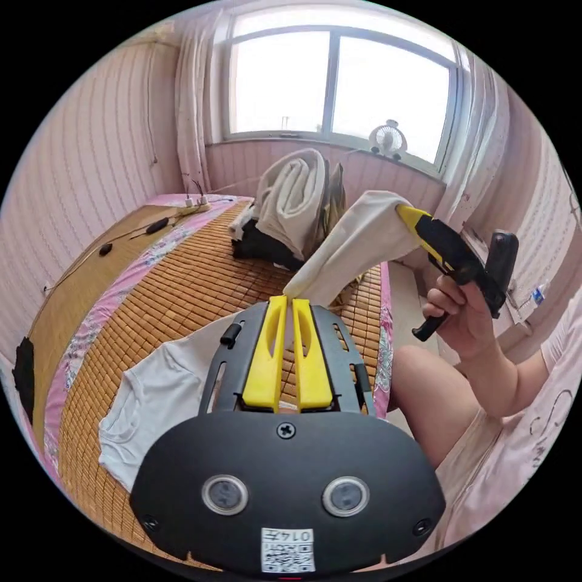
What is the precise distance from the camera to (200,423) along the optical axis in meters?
0.04

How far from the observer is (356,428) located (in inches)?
1.79

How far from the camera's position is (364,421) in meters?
0.05

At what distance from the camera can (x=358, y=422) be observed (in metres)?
0.05

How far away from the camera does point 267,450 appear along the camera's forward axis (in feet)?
0.13

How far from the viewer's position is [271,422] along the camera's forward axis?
4.8 cm

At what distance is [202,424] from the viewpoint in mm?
44

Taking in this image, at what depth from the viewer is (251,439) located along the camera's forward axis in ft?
0.14

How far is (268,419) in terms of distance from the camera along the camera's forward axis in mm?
49

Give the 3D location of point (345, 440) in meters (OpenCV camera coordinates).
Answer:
(0.016, 0.046, 0.042)
